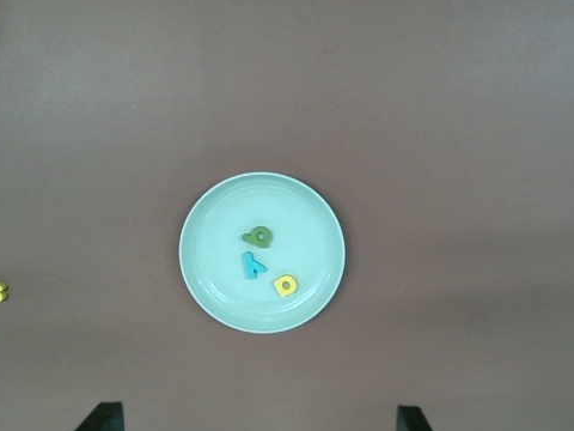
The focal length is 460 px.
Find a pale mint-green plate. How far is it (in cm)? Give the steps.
Location: (304, 250)
Edge pixels: (179, 252), (344, 252)
Apparent size = 344 - 179 = 165 px
Physical size ≈ 19.9 cm
Distance from the camera = focal length * physical size / apparent size = 460 * 19.9 / 165 = 55.5 cm
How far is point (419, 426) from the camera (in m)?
0.131
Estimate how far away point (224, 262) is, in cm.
57.8
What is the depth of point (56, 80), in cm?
53.4
